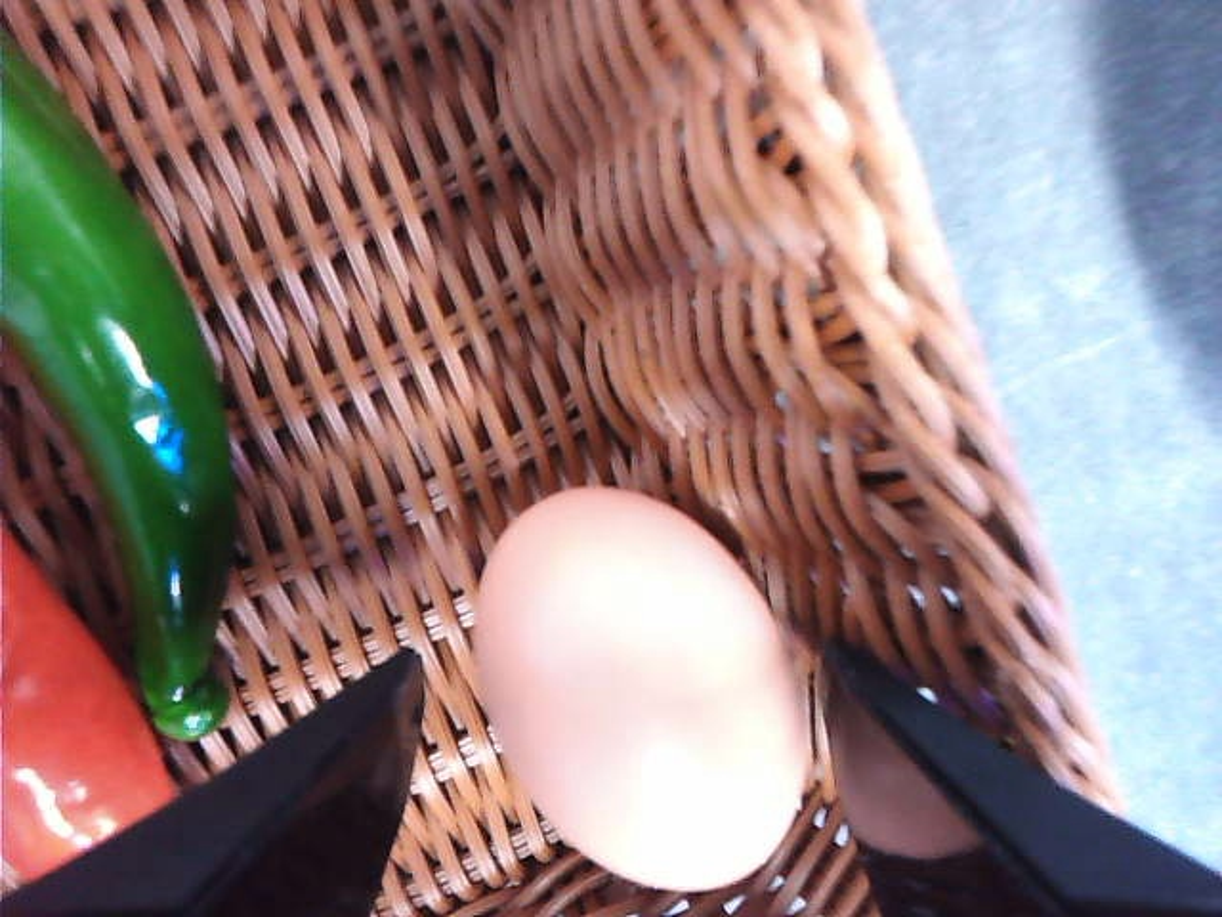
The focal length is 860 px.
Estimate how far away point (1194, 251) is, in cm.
17.2
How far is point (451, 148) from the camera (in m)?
0.138
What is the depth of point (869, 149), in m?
0.096
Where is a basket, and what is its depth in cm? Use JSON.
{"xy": [506, 253], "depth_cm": 14.2}
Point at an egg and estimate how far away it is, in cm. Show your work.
Position in the image: (642, 692)
Edge pixels: (502, 746), (779, 632)
Size in pixels = √((779 - 502)² + (746 - 632)²) = 300 px
Physical size ≈ 4.3 cm
Depth = focal length · physical size / size in pixels = 860 · 4.3 / 300 = 12.3 cm
